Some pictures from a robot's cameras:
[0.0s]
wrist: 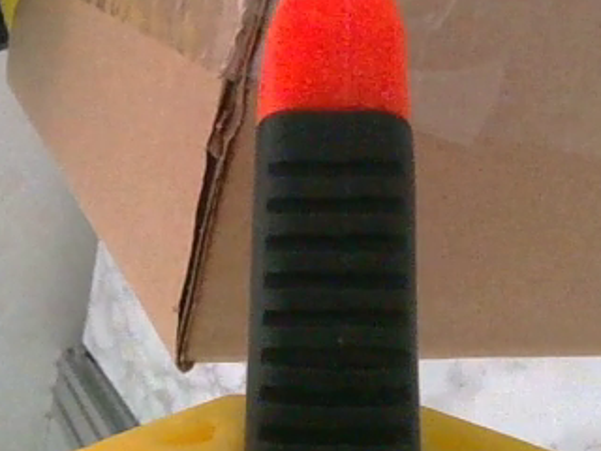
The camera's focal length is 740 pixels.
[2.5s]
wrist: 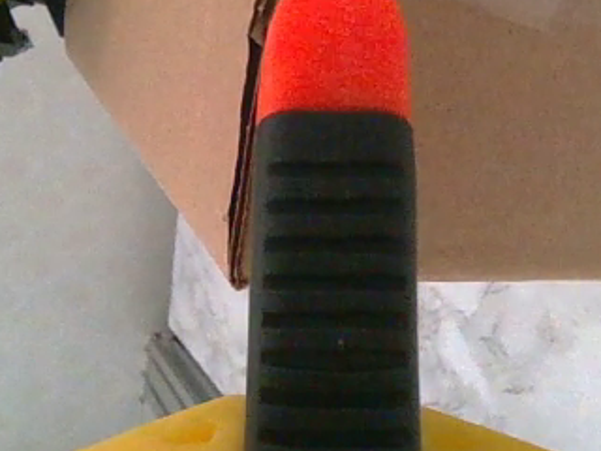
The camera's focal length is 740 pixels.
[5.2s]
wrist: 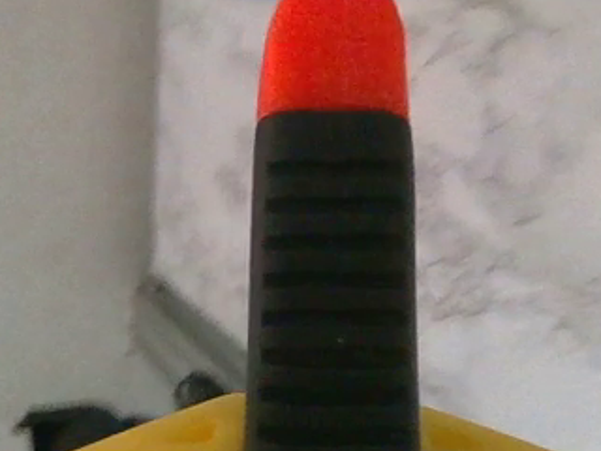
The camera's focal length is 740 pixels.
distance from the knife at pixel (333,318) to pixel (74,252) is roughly 30 inches
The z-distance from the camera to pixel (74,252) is 30 inches.
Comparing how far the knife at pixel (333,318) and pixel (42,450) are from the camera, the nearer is the knife at pixel (333,318).
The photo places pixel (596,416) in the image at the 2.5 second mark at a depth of 10 inches.
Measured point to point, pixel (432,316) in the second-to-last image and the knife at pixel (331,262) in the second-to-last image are 12 inches apart.
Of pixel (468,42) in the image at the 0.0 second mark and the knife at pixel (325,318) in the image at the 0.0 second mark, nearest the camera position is the knife at pixel (325,318) in the image at the 0.0 second mark.
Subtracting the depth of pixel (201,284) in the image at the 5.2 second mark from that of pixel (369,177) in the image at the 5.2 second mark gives -22 inches.
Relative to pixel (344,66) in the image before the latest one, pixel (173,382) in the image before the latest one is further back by 26 inches.
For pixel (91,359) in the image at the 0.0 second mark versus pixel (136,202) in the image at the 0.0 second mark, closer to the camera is pixel (136,202) in the image at the 0.0 second mark.
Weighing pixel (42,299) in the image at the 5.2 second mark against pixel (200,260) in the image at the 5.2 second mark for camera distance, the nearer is pixel (200,260) in the image at the 5.2 second mark.
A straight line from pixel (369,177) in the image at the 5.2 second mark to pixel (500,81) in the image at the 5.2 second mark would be 10 inches long.
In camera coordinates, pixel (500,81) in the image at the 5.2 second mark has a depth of 11 inches.
